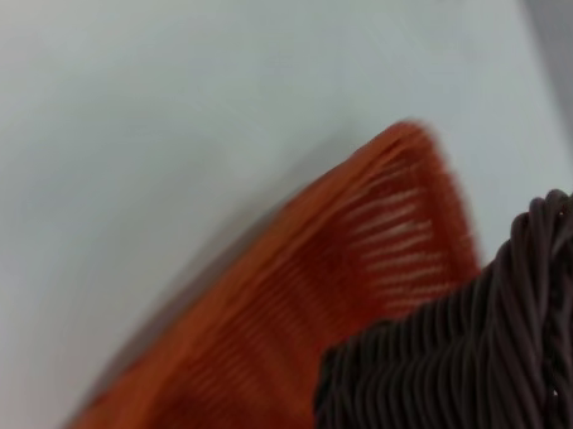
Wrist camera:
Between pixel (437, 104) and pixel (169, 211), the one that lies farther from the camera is pixel (437, 104).
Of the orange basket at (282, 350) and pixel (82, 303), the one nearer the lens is pixel (82, 303).
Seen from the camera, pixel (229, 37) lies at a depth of 45.2 centimetres.
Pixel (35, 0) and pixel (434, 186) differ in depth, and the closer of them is pixel (35, 0).
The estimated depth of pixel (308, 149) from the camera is 50.0 centimetres.
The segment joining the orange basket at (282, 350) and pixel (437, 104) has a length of 25.6 centimetres.
